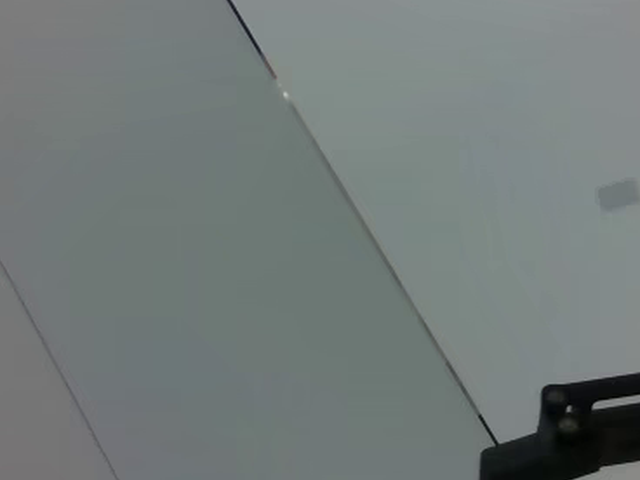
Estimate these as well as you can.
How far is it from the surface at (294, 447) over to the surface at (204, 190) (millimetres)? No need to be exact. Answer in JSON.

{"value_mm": 204}

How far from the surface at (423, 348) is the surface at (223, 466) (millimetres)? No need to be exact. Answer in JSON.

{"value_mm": 299}

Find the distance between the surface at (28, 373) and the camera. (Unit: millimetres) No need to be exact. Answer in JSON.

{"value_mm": 579}

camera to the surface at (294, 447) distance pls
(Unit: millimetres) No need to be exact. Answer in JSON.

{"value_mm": 727}

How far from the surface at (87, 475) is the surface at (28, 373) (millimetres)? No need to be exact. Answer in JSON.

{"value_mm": 65}

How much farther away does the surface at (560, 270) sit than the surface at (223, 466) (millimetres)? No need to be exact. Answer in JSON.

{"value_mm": 216}

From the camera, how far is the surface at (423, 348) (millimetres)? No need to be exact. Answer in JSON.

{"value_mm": 919}

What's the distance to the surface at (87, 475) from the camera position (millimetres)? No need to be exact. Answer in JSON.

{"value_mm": 575}

